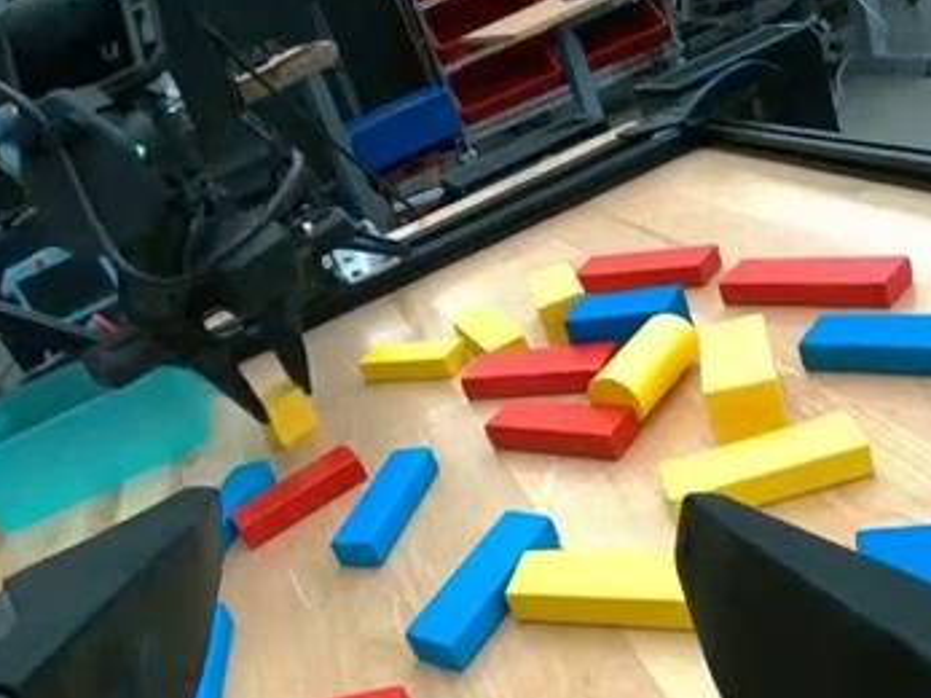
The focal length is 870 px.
### From the camera's angle, does the blue block at (457,624) head right if it's pushed at the yellow block at (610,589)?
Yes.

### Putting the blue block at (457,624) and the yellow block at (610,589) in a lunchbox without changing their sideways order in the image, on which side does the blue block at (457,624) end up: right or left?
Left.

